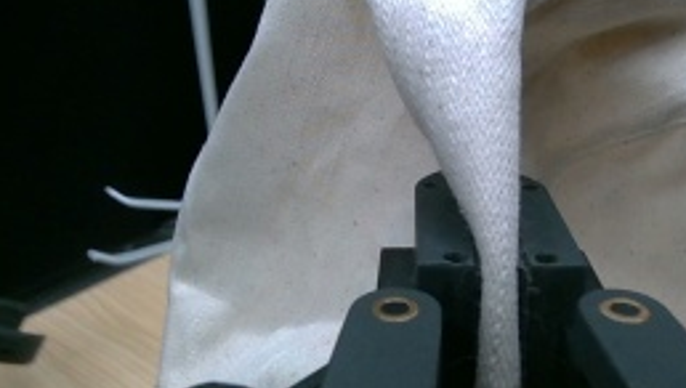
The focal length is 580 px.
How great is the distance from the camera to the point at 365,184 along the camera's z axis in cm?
15.0

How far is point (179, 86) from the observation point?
1587mm

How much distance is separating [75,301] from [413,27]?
2.106 feet

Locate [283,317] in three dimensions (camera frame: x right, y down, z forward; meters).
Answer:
(-0.015, 0.031, 0.152)

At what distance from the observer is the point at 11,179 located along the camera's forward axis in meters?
1.380

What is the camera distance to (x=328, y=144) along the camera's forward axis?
151 mm

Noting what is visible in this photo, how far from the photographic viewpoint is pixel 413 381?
0.060 metres

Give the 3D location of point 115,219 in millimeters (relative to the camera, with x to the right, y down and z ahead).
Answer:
(-578, 64, 1593)

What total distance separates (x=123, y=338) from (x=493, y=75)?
0.569 m

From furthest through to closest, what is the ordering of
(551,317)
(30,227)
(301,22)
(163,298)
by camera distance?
1. (30,227)
2. (163,298)
3. (301,22)
4. (551,317)

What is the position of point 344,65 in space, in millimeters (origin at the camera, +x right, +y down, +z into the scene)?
(1, -32, 143)

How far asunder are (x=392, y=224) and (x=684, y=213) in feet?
0.252

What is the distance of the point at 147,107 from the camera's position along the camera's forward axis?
154.5 centimetres

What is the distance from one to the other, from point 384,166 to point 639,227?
0.233ft

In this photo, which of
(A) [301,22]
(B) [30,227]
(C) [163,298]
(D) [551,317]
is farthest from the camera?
(B) [30,227]

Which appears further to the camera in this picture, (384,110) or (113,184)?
(113,184)

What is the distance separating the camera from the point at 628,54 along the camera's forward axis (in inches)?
5.17

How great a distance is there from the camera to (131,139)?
1.544m

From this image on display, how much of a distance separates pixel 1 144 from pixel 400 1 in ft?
4.743

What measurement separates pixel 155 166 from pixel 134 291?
102.2 cm

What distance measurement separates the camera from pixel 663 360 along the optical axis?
0.059m

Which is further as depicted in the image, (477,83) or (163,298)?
(163,298)

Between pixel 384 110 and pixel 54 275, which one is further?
pixel 54 275
